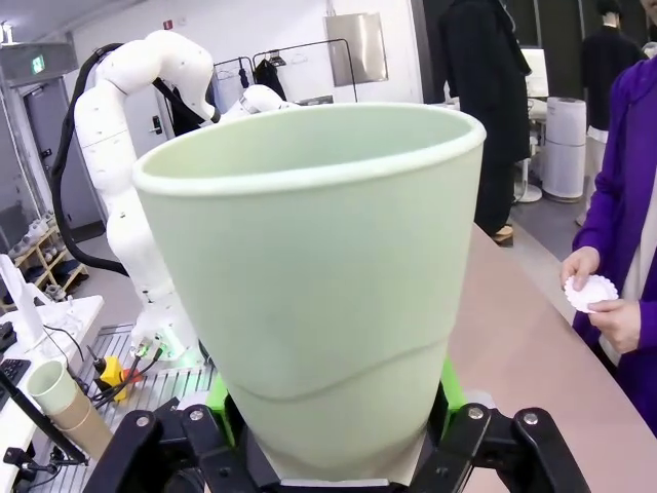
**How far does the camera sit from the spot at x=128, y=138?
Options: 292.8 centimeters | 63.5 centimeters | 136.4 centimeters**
63.5 centimeters

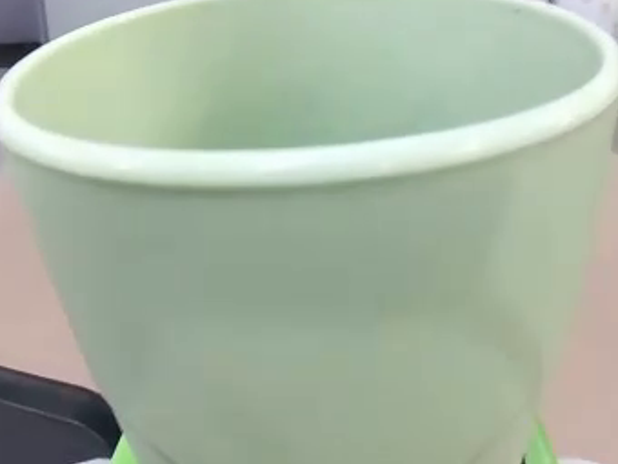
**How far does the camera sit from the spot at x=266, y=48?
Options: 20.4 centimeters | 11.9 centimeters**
11.9 centimeters

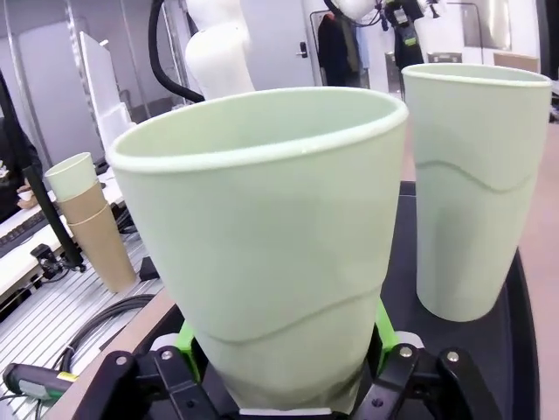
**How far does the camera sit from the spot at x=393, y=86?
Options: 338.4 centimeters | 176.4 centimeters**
338.4 centimeters

